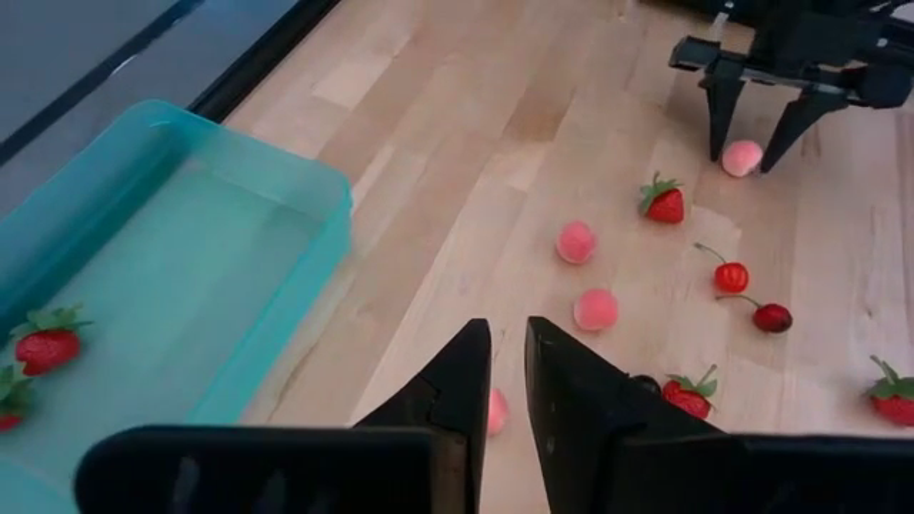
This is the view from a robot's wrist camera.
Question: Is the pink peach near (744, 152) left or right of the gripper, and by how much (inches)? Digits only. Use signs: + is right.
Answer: 9.8

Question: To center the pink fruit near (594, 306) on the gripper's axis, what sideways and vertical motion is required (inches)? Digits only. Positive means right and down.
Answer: (3.5, 3.6)

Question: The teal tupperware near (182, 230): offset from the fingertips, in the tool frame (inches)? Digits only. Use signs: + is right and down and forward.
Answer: (-9.3, 1.8, 10.1)

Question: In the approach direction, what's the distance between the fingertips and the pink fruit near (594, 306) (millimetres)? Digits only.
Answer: 216

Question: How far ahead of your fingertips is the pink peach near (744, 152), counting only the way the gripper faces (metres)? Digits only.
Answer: 0.336

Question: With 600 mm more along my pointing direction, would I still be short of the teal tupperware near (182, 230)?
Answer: Nope.

